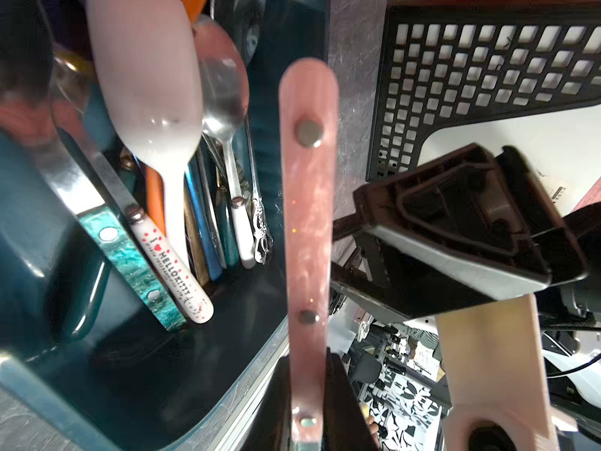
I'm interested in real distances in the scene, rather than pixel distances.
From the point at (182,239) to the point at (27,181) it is 0.07 m.
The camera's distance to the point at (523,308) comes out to 0.11 m.
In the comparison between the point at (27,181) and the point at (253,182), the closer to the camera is the point at (27,181).
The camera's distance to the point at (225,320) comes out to 0.20 m.
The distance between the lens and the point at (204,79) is 0.12 m.
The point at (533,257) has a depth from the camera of 0.10 m.
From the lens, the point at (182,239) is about 0.16 m away.
